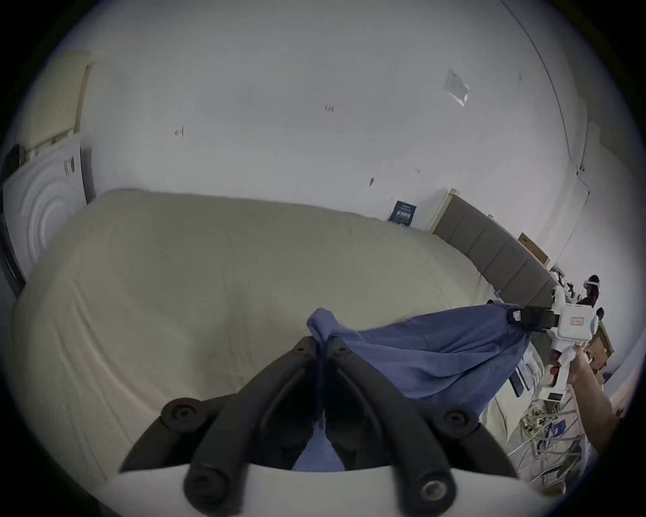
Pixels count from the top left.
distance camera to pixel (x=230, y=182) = 77.3 cm.
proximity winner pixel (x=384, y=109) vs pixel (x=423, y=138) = Pixel (x=384, y=109).
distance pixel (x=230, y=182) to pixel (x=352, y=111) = 64.8 cm.
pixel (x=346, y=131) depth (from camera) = 75.4 cm.
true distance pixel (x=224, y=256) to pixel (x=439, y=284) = 74.5 cm.
